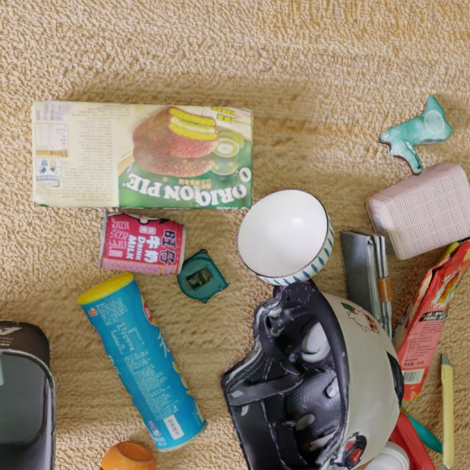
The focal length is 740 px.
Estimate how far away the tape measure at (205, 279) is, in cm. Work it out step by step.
Edge pixels: (187, 259), (213, 295)
Real size ≈ 5.5 cm
Size in pixels = sqrt((213 - 187)^2 + (295 - 259)^2) = 44 px
Depth = focal length * real size / size in pixels = 740 * 5.5 / 44 = 92.5 cm
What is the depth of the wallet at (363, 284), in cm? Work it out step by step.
Edge pixels: (377, 234), (391, 339)
Real size ≈ 13.1 cm
Size in pixels = sqrt((391 - 377)^2 + (339 - 234)^2) = 106 px
Depth = focal length * real size / size in pixels = 740 * 13.1 / 106 = 91.5 cm
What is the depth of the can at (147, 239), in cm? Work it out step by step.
Edge pixels: (100, 244), (184, 244)
Real size ≈ 9.7 cm
Size in pixels = 184 - 100 = 84 px
Depth = focal length * real size / size in pixels = 740 * 9.7 / 84 = 85.5 cm
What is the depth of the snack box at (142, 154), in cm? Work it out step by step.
Edge pixels: (33, 154), (252, 154)
Real size ≈ 24.7 cm
Size in pixels = 252 - 33 = 219 px
Depth = focal length * real size / size in pixels = 740 * 24.7 / 219 = 83.5 cm
